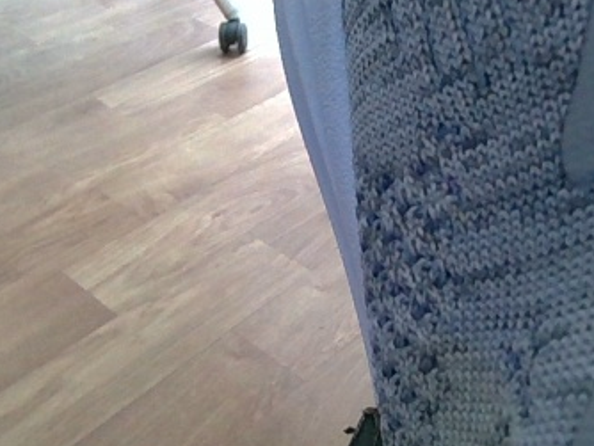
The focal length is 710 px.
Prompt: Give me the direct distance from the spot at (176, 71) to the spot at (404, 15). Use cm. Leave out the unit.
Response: 117

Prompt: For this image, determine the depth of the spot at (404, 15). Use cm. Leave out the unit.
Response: 8

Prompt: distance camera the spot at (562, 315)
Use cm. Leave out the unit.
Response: 6

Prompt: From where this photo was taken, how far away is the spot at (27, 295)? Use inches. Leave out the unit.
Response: 32

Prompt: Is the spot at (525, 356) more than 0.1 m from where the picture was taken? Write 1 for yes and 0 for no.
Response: 0

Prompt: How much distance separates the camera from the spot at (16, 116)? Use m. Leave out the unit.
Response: 1.11

